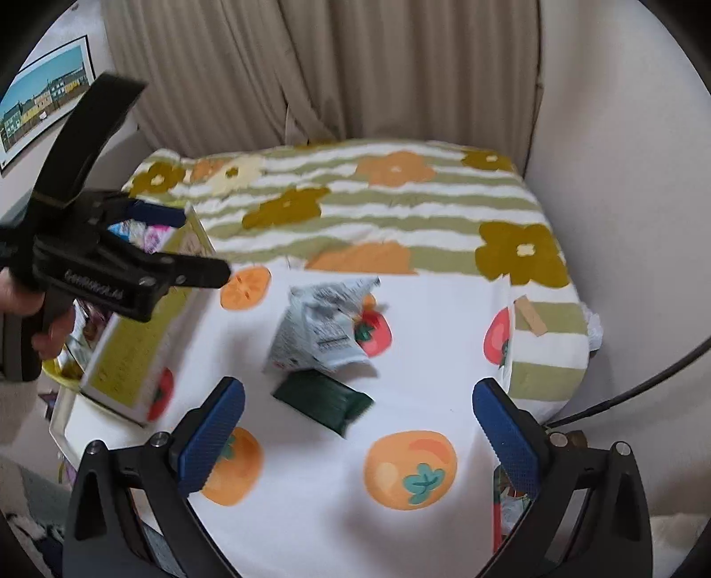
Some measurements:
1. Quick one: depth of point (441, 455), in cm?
I'd say 21.7 cm.
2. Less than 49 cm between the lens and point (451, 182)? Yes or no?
no
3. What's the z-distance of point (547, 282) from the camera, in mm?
It's roughly 497 mm from the lens.
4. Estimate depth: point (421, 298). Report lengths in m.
That's 0.327 m.
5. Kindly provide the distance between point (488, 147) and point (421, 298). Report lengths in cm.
About 112.3 cm, straight-line.
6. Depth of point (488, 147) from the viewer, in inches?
Approximately 39.8 in.
